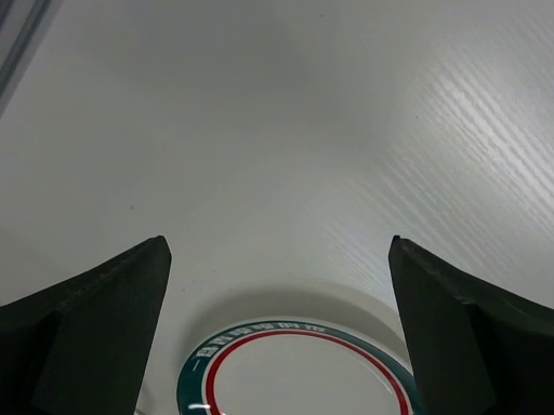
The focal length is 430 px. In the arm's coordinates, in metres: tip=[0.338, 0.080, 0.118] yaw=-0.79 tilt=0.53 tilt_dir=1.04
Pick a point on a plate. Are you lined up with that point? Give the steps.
Plate: pixel (272, 385)
Going straight down, the gripper lands at: (311, 158)
Error right in the picture ≈ -0.031 m
Error up in the picture ≈ -0.185 m
Picture right, in the arm's axes = (cos(yaw), sin(yaw)) = (cos(-0.79), sin(-0.79)) = (0.704, -0.710)
Picture up, in the arm's axes = (-sin(yaw), cos(yaw)) = (0.710, 0.704)
Move = error right × picture right + error up × picture up = -0.031 × (0.704, -0.710) + (-0.185) × (0.710, 0.704) = (-0.153, -0.108) m
Target = tip + move = (0.338, 0.080) + (-0.153, -0.108) = (0.185, -0.028) m
Distance to move = √((-0.153)² + (-0.108)²) = 0.187 m
Lined up (within 0.02 m)? 0.187 ≥ 0.02, so no
